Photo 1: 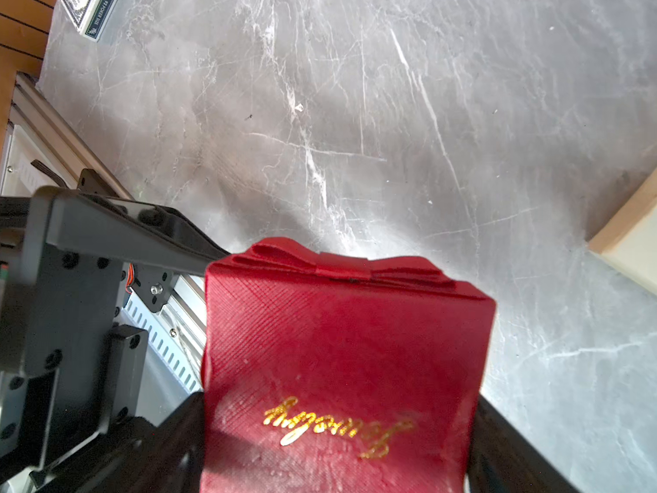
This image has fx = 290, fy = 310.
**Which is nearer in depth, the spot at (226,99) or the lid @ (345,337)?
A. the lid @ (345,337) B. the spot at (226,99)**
A.

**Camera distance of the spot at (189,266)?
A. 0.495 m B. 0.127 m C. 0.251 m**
B.

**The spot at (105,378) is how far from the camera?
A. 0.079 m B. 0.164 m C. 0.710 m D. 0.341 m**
B.

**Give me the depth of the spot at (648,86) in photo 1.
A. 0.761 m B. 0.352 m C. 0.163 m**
C.

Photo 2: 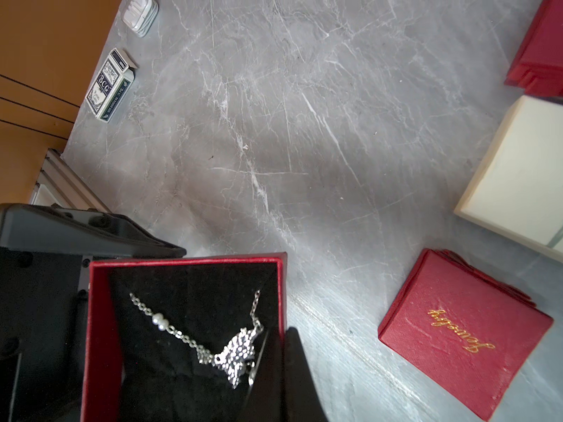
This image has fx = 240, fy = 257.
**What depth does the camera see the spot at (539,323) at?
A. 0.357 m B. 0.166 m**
B.

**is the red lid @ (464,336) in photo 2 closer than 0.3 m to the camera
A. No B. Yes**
B.

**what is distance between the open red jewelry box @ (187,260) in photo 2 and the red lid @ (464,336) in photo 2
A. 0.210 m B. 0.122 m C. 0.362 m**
A.

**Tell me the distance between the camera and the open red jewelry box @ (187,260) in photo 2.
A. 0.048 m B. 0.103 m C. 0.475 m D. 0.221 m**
B.

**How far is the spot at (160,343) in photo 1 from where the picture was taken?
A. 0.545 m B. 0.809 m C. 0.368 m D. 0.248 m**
C.

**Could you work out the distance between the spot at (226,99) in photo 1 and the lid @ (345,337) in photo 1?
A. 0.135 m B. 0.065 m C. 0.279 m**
C.

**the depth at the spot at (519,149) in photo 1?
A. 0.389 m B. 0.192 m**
B.

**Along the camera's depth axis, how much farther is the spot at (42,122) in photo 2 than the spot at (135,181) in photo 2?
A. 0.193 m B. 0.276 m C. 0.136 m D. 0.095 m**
D.

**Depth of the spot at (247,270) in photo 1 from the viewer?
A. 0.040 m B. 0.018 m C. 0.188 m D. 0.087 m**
D.

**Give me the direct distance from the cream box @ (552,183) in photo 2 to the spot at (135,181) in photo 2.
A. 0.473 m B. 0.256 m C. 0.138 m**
A.

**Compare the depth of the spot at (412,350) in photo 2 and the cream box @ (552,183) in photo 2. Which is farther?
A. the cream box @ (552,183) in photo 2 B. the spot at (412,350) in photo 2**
B.

